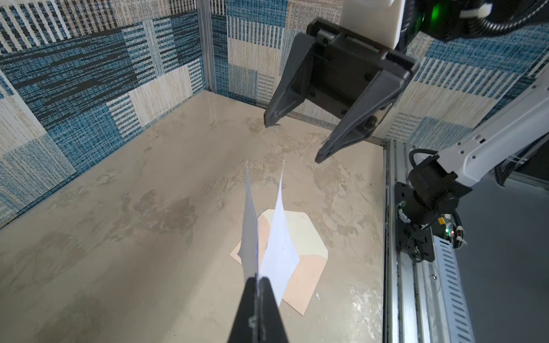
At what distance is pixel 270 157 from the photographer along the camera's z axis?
0.607 meters

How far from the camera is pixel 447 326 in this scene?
377 millimetres

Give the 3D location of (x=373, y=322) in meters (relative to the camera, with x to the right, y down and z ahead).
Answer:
(0.165, 0.237, 0.365)

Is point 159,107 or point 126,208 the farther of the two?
point 159,107

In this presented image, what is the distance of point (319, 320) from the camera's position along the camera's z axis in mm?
352

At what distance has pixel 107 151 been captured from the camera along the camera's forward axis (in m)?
0.551

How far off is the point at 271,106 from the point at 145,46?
60.5 centimetres

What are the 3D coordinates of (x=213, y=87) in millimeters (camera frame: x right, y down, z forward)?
(-268, -341, 879)

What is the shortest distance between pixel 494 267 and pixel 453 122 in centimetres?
37.9

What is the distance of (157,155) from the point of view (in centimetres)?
55.2

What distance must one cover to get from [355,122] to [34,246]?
0.573 meters

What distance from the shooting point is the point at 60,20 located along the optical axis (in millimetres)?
380

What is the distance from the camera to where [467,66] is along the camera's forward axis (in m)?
0.569

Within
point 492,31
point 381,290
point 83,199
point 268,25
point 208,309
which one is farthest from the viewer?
point 268,25

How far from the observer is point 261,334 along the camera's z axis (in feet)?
0.205

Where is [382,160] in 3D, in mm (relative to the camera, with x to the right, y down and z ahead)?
(328, -33, 667)

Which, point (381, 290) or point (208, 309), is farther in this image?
point (381, 290)

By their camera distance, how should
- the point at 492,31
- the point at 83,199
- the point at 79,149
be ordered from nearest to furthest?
1. the point at 492,31
2. the point at 83,199
3. the point at 79,149

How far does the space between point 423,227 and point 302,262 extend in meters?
0.292

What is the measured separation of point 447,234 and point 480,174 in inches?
7.06

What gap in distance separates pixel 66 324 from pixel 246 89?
793 mm

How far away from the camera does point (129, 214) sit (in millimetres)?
425

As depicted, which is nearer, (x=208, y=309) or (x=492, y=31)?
(x=492, y=31)
